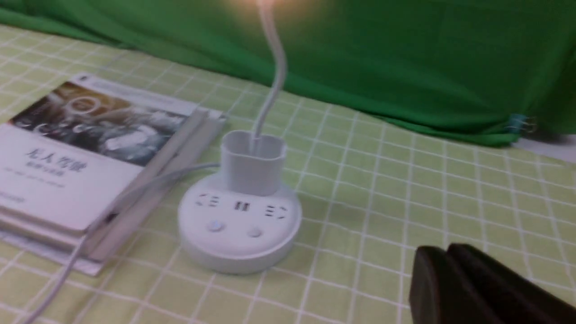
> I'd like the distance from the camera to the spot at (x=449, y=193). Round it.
~57 cm
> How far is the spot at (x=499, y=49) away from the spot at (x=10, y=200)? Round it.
~63 cm
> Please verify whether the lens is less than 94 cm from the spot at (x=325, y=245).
yes
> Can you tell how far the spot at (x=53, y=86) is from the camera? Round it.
~62 cm
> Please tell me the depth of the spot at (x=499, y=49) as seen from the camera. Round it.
~58 cm
